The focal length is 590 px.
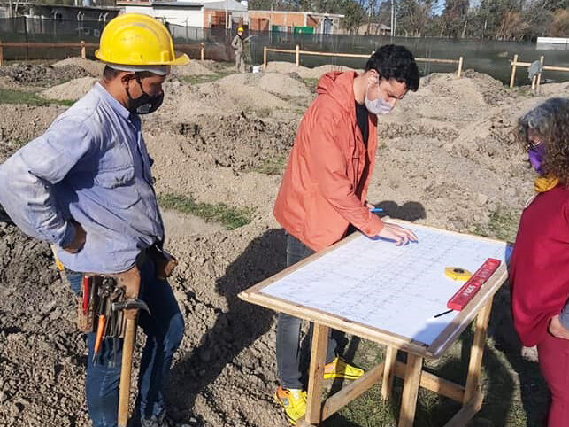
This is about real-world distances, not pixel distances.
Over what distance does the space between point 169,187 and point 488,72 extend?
1955cm

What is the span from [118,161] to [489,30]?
168ft

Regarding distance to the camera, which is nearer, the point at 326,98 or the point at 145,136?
the point at 326,98

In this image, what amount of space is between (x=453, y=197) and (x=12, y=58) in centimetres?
2189

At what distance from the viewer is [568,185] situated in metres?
2.21

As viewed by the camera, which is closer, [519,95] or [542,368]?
[542,368]

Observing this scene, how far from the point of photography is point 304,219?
3031 millimetres

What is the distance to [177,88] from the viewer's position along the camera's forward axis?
1524 centimetres

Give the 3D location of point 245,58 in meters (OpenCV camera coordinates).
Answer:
(-1.85, -7.31, 28.21)

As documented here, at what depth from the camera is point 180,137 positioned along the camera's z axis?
931 cm

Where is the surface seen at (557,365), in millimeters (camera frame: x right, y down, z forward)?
(1118, 623, 2434)

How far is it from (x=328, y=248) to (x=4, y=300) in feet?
7.78

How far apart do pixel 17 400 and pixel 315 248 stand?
1713 mm

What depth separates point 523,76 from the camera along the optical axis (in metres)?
23.6

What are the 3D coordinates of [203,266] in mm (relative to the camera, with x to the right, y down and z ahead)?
(-641, 415, 4643)

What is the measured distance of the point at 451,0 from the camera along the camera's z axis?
52268 mm

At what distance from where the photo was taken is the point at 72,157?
200 centimetres

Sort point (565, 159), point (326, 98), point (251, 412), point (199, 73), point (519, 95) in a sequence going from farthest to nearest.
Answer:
1. point (199, 73)
2. point (519, 95)
3. point (251, 412)
4. point (326, 98)
5. point (565, 159)

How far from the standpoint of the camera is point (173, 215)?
701 cm

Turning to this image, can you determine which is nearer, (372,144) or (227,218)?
(372,144)

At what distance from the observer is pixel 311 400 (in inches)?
112

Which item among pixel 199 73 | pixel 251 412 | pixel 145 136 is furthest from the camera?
pixel 199 73

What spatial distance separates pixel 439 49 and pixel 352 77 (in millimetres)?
23679
